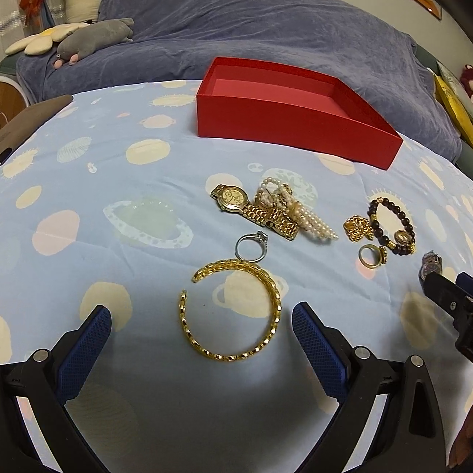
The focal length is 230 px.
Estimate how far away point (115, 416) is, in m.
0.09
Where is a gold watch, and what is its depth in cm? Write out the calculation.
Location: (231, 197)
Endpoints: (212, 191), (298, 228)
Apparent size = √((298 - 212)² + (228 - 191)²) = 94 px
True size ≈ 6.9 cm
Depth = focal length × true size / apparent size = 230 × 6.9 / 94 = 16.9 cm
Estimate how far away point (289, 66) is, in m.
0.29
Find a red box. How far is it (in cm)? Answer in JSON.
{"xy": [245, 99], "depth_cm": 17.5}
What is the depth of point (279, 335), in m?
0.11
